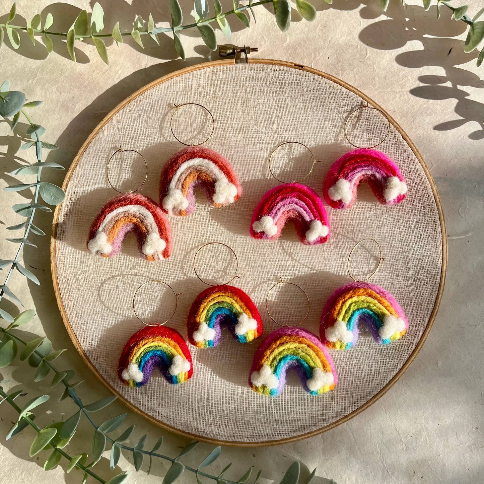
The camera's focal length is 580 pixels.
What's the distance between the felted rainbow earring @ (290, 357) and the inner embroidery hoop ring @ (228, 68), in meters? 0.149 m
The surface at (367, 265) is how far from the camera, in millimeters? 296 mm
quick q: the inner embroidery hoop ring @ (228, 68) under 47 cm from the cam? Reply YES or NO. YES
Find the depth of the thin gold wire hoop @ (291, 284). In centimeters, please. 29.7 cm
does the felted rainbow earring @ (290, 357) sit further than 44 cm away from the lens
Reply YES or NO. NO
